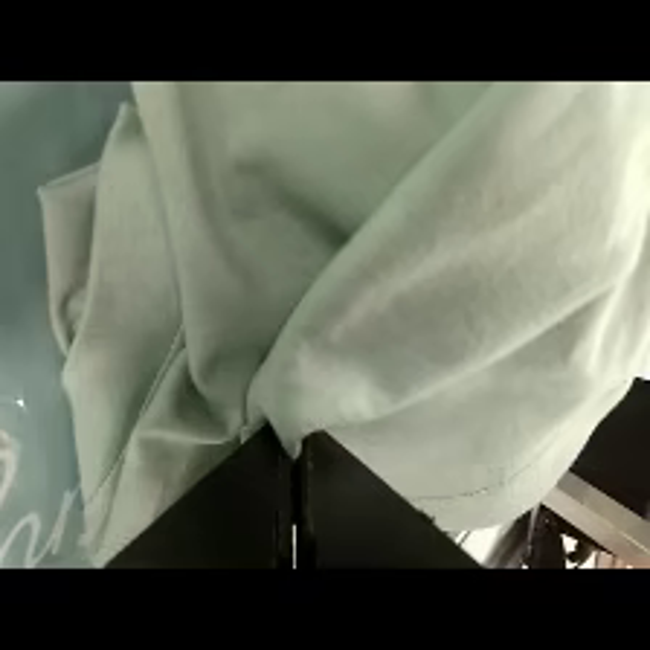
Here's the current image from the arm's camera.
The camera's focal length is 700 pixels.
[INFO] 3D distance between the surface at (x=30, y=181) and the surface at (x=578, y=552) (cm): 54.0
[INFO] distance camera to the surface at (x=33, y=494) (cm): 17.5
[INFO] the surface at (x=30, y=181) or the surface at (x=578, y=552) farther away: surface at (x=578, y=552)
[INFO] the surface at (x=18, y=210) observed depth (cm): 14.8
